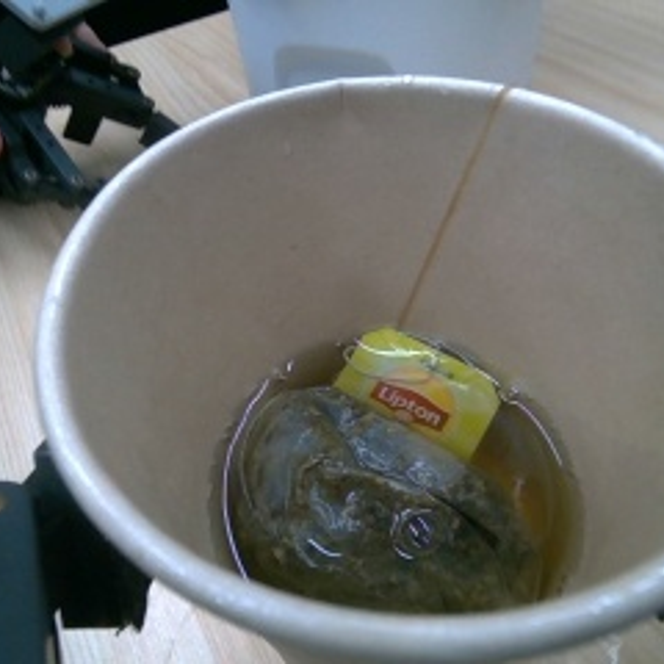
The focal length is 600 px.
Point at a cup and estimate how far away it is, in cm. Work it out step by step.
Location: (311, 40)
Opposite edges: (239, 47), (535, 47)
Size in pixels = 535 − 239 = 296 px
True size ≈ 16.7 cm
Distance from the camera = focal length × true size / size in pixels = 600 × 16.7 / 296 = 33.9 cm
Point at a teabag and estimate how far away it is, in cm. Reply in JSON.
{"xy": [372, 527], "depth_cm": 10.0}
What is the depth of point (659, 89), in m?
0.39
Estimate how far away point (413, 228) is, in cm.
13.7
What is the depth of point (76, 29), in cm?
33.5
